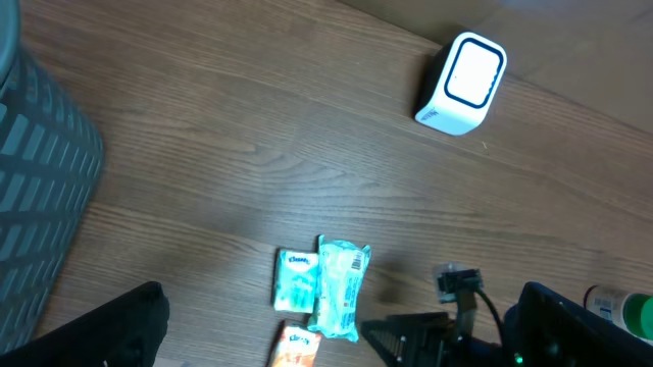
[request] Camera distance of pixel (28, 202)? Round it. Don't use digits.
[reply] Ten inches.
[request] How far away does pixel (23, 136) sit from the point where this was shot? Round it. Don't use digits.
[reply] Nine inches.
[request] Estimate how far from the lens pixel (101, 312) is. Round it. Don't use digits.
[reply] Three inches.
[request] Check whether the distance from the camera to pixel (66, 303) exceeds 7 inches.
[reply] Yes.
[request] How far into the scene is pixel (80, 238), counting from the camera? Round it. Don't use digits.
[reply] Fifteen inches.
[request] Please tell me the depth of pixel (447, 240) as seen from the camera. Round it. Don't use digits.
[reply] Twenty inches.
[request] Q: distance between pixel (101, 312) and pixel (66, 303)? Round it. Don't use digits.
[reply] Sixteen inches.
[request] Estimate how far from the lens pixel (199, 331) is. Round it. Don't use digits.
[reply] Sixteen inches.
